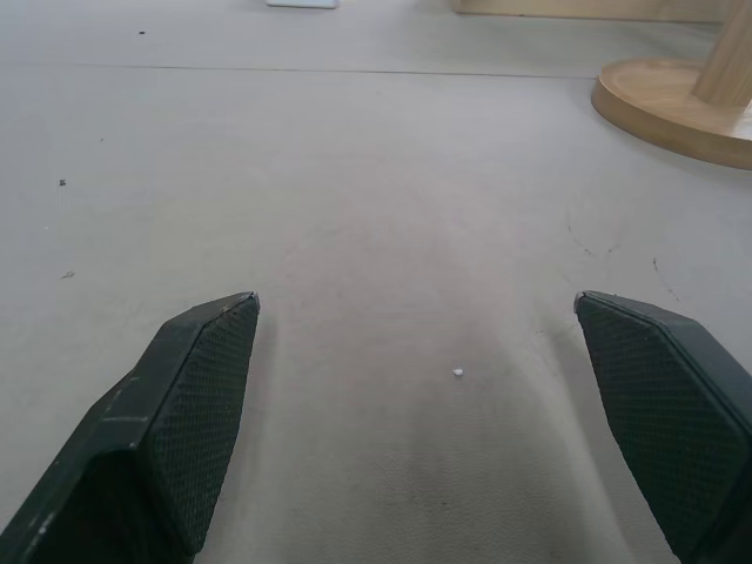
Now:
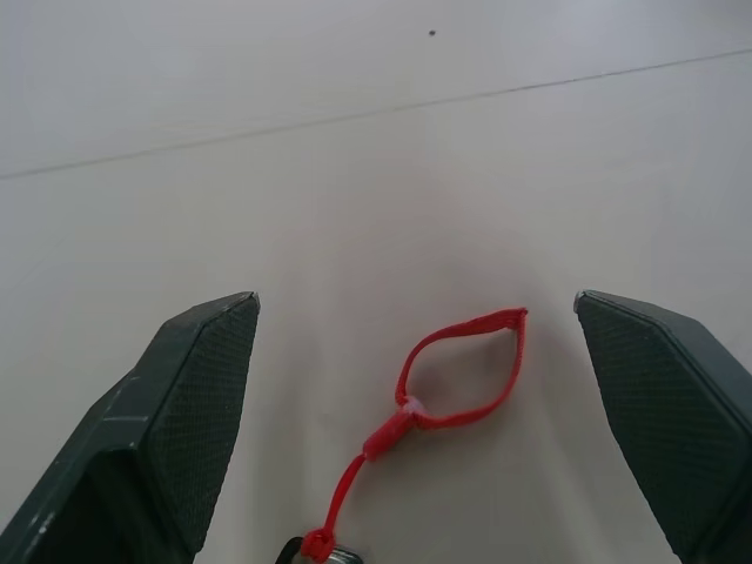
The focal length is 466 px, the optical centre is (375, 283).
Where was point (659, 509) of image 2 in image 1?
on the gripper
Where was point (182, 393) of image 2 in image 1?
on the gripper
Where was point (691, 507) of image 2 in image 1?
on the gripper
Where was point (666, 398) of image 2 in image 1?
on the gripper
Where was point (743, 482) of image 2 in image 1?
on the gripper
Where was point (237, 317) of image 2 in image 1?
on the gripper
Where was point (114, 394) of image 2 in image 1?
on the gripper
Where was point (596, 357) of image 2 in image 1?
on the gripper
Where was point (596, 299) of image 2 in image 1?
on the gripper
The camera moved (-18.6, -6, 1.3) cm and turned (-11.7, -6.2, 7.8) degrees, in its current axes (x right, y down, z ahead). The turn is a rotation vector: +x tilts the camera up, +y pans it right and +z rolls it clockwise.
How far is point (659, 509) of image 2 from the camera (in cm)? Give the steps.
Same point in image 1: it moves with the camera, so can't triangulate
Estimated depth ≈ 7.1 cm
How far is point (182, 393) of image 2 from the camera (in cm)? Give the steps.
Same point in image 1: it moves with the camera, so can't triangulate
Estimated depth ≈ 6.6 cm
